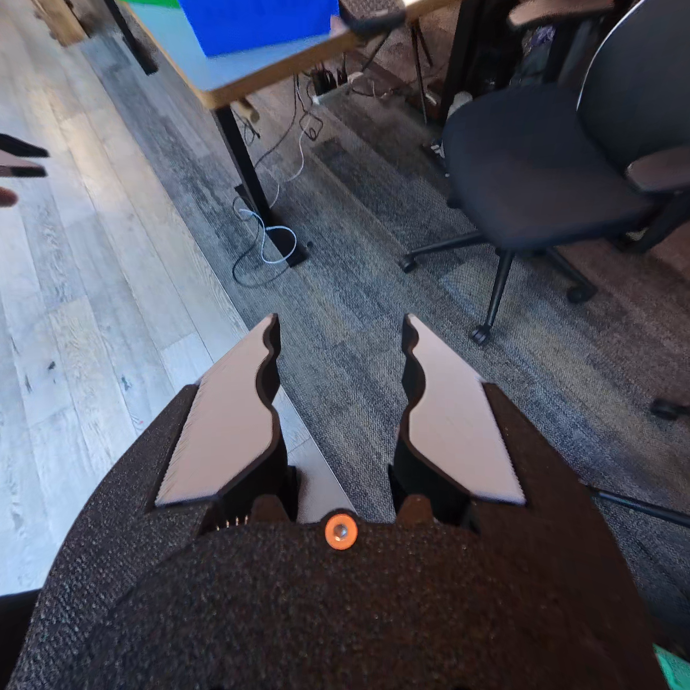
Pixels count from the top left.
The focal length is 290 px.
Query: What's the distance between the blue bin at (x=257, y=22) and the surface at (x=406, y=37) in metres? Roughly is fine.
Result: 1.92 metres.
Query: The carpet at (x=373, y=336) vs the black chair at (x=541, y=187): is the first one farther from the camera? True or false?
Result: True.
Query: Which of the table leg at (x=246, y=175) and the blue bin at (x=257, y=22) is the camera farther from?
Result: The table leg.
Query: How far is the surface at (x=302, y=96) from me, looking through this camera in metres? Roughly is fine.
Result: 1.68 metres.
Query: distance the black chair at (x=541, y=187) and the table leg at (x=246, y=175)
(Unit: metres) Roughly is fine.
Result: 0.94 metres.
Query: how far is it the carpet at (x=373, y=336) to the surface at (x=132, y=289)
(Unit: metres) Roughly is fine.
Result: 1.04 metres.
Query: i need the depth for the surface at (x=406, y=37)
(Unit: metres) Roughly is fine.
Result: 1.83 metres.
